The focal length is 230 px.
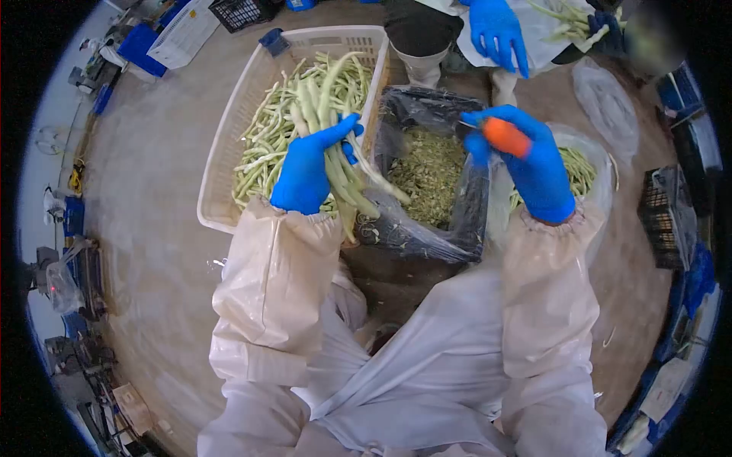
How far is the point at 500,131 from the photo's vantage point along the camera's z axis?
17.1 cm

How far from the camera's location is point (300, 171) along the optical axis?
9.07 inches

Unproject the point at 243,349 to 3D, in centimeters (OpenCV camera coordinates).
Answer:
(-15.1, 13.9, 21.7)

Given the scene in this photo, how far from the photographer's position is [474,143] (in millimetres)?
194

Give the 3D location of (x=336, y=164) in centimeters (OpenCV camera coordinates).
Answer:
(-4.4, -8.0, 27.1)

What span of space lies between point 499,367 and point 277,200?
1.286ft

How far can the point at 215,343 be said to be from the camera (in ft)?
0.683

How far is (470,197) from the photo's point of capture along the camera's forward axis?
0.552m

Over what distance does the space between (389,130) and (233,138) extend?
41.7cm

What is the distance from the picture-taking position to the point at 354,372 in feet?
1.175

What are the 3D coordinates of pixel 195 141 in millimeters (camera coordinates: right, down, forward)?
(-1129, -568, 1086)

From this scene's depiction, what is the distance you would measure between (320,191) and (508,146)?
0.660ft

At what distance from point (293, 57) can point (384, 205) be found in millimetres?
560

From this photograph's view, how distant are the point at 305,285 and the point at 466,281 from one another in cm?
29.1

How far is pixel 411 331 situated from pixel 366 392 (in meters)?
0.135

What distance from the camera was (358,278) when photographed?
2.474 feet

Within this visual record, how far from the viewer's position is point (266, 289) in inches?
8.76

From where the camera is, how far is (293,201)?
0.232 metres
